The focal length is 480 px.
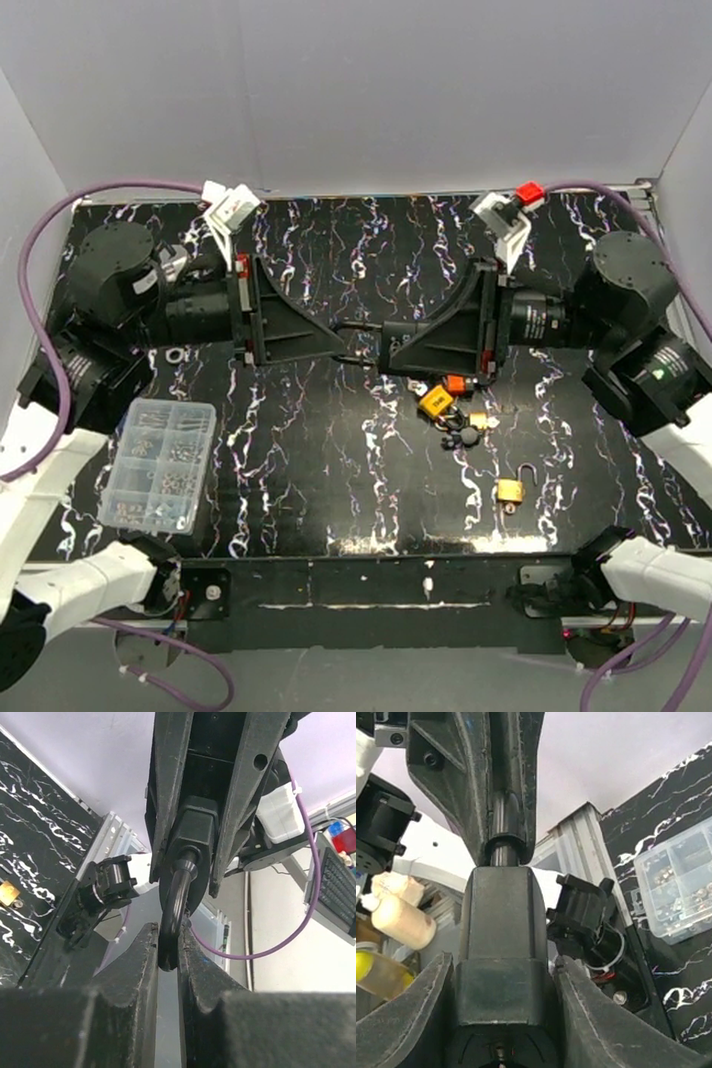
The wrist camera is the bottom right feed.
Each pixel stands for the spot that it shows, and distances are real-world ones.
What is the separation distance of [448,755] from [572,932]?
15.49 inches

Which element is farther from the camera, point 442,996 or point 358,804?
point 358,804

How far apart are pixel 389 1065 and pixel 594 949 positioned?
1.748 feet

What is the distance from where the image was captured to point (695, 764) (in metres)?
0.766

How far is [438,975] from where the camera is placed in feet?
0.390

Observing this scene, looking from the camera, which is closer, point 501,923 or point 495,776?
point 501,923

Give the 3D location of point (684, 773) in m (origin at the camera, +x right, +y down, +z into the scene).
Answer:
(0.238, -0.183, 0.768)

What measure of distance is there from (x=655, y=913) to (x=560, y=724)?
351 millimetres

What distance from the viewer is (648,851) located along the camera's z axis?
0.667 meters

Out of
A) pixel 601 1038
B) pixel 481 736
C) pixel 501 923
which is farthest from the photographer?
pixel 481 736

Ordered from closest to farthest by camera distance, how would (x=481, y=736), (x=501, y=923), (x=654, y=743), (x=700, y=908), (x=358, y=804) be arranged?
1. (x=501, y=923)
2. (x=481, y=736)
3. (x=358, y=804)
4. (x=700, y=908)
5. (x=654, y=743)

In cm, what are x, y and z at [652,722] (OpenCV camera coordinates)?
(18.9, -26.9, 78.0)

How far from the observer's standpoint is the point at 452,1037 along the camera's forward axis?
0.356 feet

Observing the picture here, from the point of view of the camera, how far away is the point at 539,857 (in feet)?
2.970

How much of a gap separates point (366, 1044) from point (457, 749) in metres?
0.136

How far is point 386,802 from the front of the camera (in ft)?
1.714

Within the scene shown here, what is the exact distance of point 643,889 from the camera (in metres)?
0.637

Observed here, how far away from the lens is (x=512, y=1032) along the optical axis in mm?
108

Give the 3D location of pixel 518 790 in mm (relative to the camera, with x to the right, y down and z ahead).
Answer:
(-6, -36, 174)

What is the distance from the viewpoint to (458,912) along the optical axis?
0.974 meters

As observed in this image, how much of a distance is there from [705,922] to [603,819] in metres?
0.321

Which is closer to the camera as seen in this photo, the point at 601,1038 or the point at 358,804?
the point at 601,1038

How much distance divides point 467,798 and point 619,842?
62.4 cm
